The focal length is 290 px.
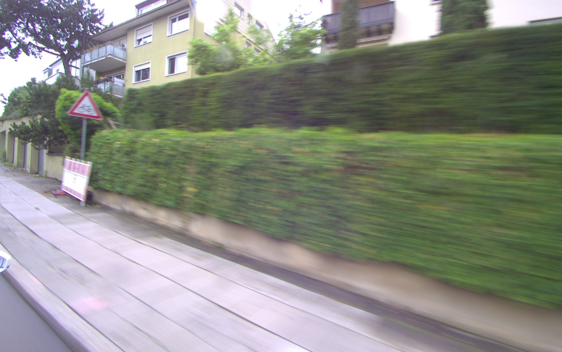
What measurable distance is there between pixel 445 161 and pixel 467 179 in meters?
0.29

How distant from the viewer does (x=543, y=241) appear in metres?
2.66

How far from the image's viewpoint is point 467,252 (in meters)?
2.98

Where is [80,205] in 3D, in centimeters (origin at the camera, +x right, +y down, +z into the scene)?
(-499, 52, 716)

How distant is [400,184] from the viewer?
3395mm

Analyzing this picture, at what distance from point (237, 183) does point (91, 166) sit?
5058 millimetres

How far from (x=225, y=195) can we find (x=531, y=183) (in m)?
3.91

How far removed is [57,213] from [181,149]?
3.23 meters

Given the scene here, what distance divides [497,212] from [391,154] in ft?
3.86

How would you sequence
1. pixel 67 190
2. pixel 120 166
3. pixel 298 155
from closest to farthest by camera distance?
pixel 298 155
pixel 120 166
pixel 67 190

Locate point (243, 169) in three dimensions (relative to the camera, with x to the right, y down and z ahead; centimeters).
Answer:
(-63, -23, 470)

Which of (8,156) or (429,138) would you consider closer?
(429,138)

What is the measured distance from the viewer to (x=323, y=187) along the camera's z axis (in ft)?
12.6

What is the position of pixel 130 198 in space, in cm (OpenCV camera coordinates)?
(-365, 33, 692)

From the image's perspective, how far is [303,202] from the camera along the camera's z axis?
405 centimetres

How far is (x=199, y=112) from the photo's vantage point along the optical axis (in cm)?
666

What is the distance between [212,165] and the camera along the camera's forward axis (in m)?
5.16

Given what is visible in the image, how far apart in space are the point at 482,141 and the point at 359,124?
1687 mm

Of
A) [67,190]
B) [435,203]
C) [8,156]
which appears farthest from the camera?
[8,156]

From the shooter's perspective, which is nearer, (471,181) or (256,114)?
(471,181)

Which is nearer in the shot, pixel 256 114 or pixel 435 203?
pixel 435 203

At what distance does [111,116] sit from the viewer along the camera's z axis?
372 inches

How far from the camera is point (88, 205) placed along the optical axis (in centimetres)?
730
